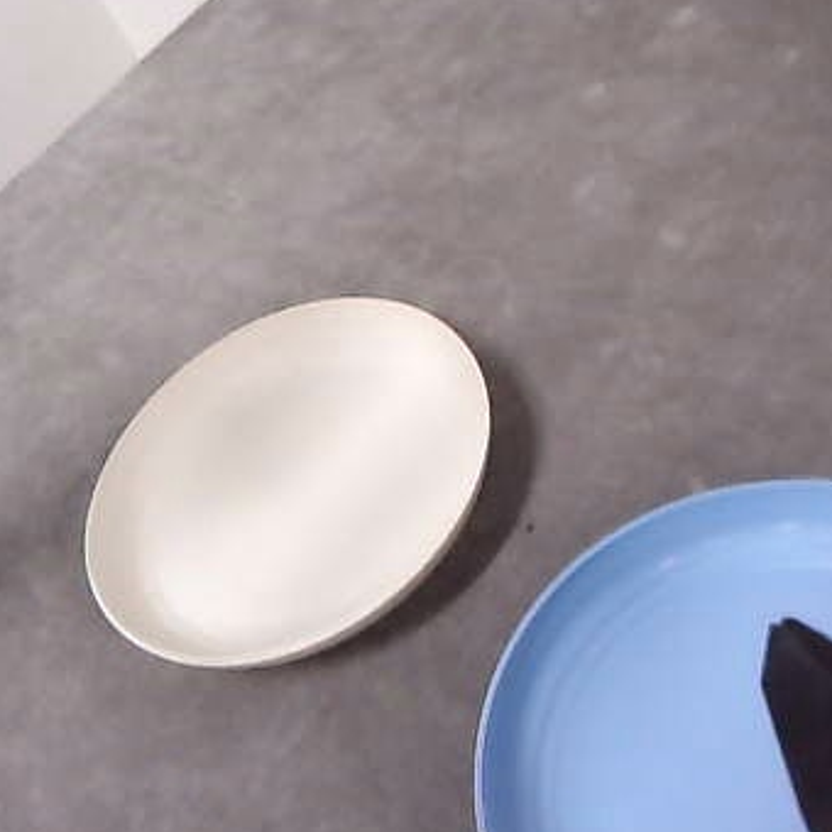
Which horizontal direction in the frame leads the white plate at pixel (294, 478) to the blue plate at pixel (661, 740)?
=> right
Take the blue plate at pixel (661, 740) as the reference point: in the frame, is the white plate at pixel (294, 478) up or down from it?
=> up
